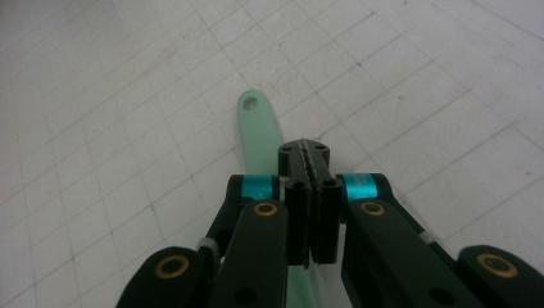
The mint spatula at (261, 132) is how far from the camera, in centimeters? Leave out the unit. 12.8
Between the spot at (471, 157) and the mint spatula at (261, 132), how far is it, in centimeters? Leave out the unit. 8.4
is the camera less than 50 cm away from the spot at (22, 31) Yes.
